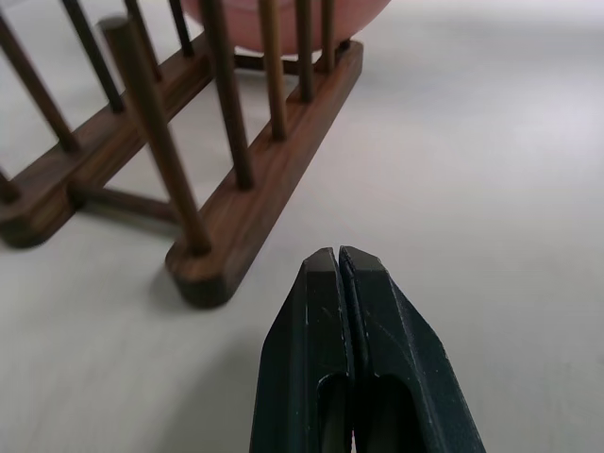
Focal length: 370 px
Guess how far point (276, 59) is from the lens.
Around 15.3 centimeters
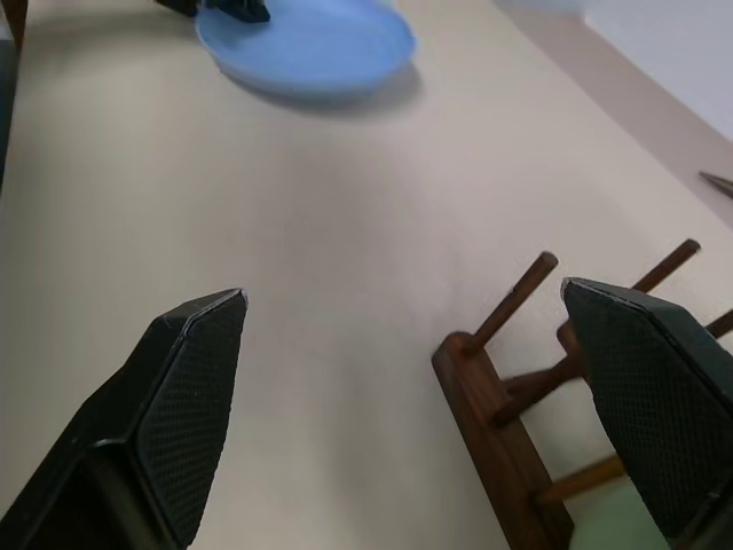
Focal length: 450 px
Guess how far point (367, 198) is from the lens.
Around 31.6 centimeters
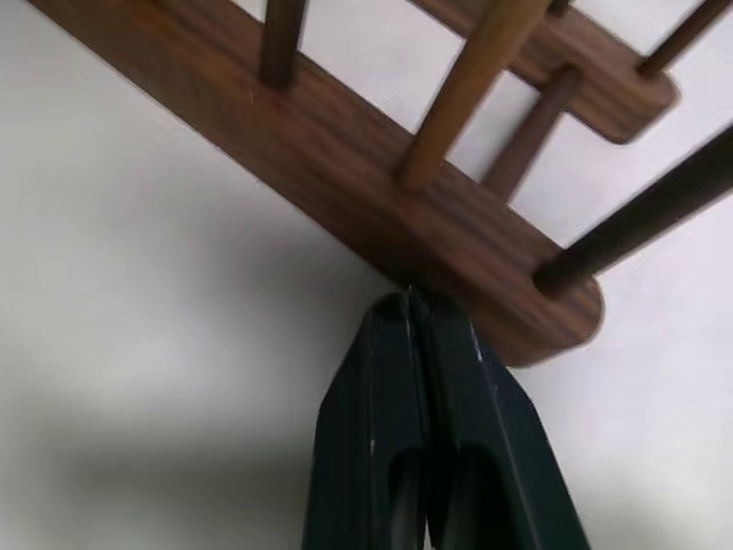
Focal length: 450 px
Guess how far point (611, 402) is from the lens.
Around 10.9 centimeters
